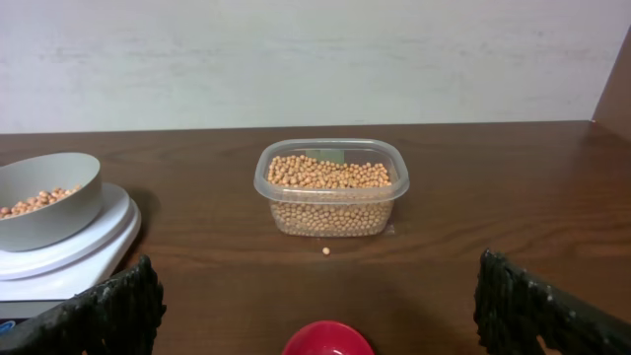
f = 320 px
how far in front of the tool tip is the scale near (49,272), along the approach -> About 0.150m
Would you say the scoop near (327,338) is less than 0.2m from the gripper's fingertips? -> Yes
The bowl near (34,230): left or right of the hand? -> Left
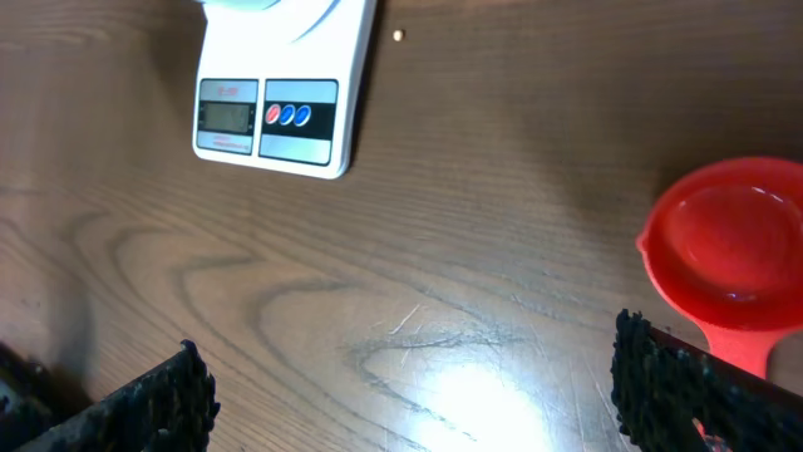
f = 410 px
how far in front of the tool tip is the scoop near (720,239), along the approach -> About 0.080m
Would you say the scale near (285,45) is less than 0.5m from the gripper's fingertips? -> Yes
The display near (227,114): left or right of the hand? -> Left
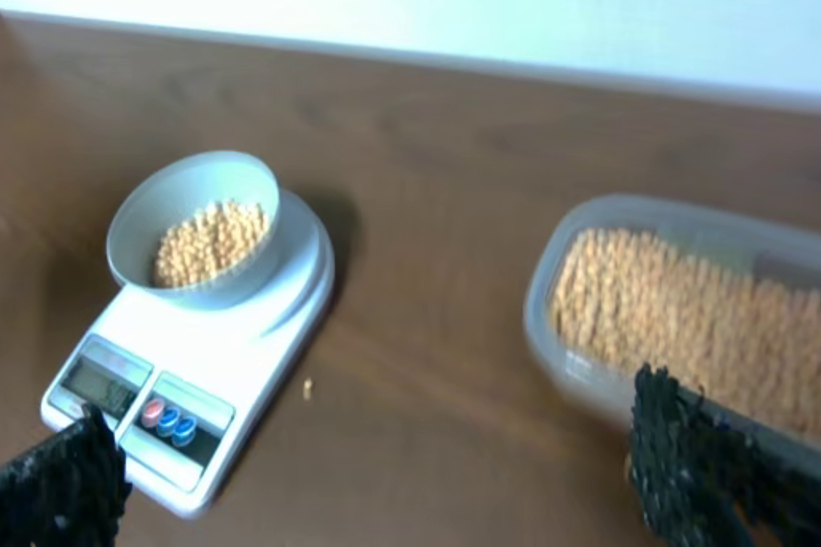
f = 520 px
how far in front of the tool tip is the scale near (179,369), along the approach -> About 0.209m
Would you say the bowl near (214,177) is less than 0.19m from the gripper's fingertips? -> No
The scale near (179,369): left or right of the hand? -> Left
